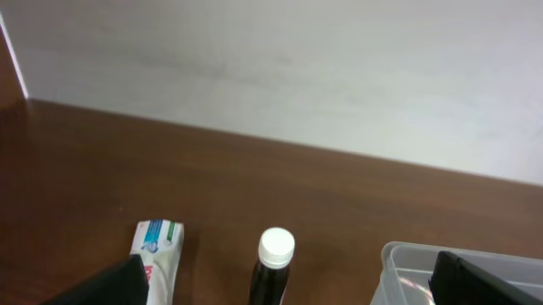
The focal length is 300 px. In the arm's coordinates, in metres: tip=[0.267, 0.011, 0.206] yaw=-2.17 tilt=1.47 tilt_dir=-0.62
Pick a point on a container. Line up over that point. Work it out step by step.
Container: at (535, 274)
Where the gripper would land: below the image
Error right in the image ≈ 0.278 m
Error up in the image ≈ 0.135 m
Image right, in the arm's axes = (cos(yaw), sin(yaw)) = (cos(-2.17), sin(-2.17)) = (-0.564, -0.826)
Image up, in the arm's axes = (-sin(yaw), cos(yaw)) = (0.826, -0.564)
Move = error right × image right + error up × image up = 0.278 × (-0.564, -0.826) + 0.135 × (0.826, -0.564) = (-0.045, -0.306) m
Goal = tip + move = (0.267, 0.011) + (-0.045, -0.306) = (0.222, -0.295) m
Distance to move = √((-0.045)² + (-0.306)²) = 0.309 m
Lined up to begin with (within 0.02 m)? 0.309 ≥ 0.02, so no
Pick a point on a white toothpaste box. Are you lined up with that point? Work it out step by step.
White toothpaste box: at (158, 237)
Where the gripper would land: below the image
Error right in the image ≈ -0.118 m
Error up in the image ≈ 0.170 m
Image right, in the arm's axes = (cos(yaw), sin(yaw)) = (cos(-2.17), sin(-2.17)) = (-0.564, -0.826)
Image up, in the arm's axes = (-sin(yaw), cos(yaw)) = (0.826, -0.564)
Move = error right × image right + error up × image up = -0.118 × (-0.564, -0.826) + 0.170 × (0.826, -0.564) = (0.207, 0.002) m
Goal = tip + move = (0.267, 0.011) + (0.207, 0.002) = (0.474, 0.013) m
Distance to move = √(0.207² + 0.002²) = 0.207 m
Lined up (within 0.02 m)? 0.207 ≥ 0.02, so no
